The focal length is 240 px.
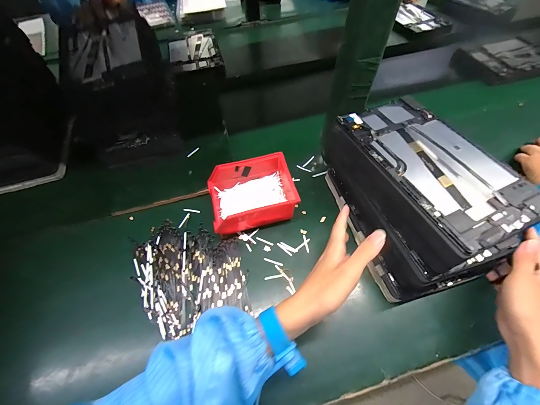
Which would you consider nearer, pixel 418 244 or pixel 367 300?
pixel 418 244

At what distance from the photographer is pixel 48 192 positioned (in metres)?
0.52

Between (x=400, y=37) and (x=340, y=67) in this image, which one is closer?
(x=340, y=67)

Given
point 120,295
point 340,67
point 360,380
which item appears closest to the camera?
point 360,380

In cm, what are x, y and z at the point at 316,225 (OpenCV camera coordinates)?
(8.2, 4.1, 41.8)

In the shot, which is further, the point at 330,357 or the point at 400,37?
the point at 400,37

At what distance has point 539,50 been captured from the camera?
26.20 inches

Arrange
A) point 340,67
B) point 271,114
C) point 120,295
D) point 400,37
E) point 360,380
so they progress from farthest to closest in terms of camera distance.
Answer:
point 400,37 > point 271,114 > point 120,295 > point 340,67 > point 360,380

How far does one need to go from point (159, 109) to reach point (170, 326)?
47.7 centimetres

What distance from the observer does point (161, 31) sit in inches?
33.82

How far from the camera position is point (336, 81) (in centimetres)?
36.3

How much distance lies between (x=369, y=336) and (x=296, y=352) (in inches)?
5.58

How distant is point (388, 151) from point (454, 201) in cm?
9.9

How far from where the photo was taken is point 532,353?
240 millimetres

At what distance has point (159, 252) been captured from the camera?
403mm

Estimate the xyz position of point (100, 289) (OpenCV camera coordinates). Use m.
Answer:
(-0.361, 0.186, 0.510)

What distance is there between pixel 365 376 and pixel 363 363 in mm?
14

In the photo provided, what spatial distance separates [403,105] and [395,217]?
198 mm

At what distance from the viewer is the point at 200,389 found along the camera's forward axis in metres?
0.20

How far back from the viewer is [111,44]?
0.44 m

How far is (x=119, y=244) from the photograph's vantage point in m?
0.48

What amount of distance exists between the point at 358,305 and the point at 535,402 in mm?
178

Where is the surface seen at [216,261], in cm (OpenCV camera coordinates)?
(-8.8, 9.6, 39.0)
